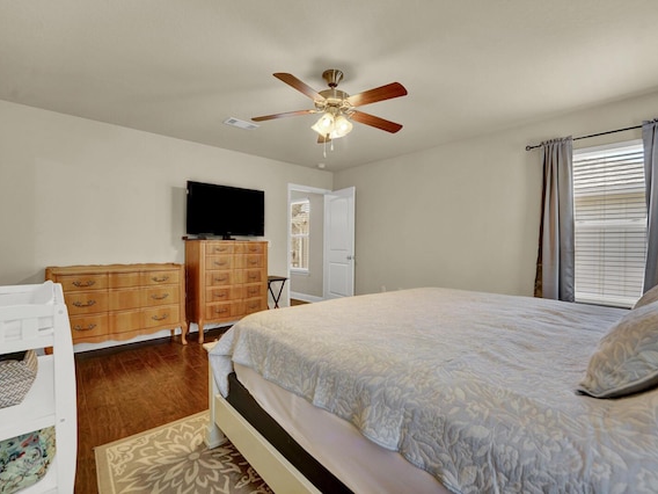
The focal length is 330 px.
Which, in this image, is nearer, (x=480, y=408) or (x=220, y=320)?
(x=480, y=408)

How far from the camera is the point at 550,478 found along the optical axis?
63 cm

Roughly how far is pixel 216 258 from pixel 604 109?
4.34 meters

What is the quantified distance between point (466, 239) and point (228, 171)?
3318mm

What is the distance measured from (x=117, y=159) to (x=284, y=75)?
2.76 m

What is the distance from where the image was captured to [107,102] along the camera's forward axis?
3114 mm

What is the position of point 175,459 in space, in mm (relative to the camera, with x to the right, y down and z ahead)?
(-838, 1165, 1816)

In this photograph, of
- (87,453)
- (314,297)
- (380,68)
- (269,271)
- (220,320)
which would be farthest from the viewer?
(314,297)

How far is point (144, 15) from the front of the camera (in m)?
1.93

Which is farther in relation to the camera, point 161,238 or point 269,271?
point 269,271

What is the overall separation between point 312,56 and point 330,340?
1951 mm

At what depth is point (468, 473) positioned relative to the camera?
744mm

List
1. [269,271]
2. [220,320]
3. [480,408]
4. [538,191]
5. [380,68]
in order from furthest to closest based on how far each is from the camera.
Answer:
[269,271] > [220,320] > [538,191] > [380,68] > [480,408]

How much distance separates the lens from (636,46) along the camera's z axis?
2.09 m

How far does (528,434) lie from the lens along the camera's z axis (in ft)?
2.35

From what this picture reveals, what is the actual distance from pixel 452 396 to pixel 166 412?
2193 mm

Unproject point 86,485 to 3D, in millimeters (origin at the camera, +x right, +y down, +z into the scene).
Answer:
(-1188, 1169, 1643)

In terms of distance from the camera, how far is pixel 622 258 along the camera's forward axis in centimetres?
297

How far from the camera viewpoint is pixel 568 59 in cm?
226

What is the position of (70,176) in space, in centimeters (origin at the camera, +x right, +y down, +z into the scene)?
(-269, -73, 349)

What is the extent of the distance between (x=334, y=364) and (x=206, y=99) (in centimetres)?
278

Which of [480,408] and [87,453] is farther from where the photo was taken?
[87,453]

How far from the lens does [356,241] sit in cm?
553
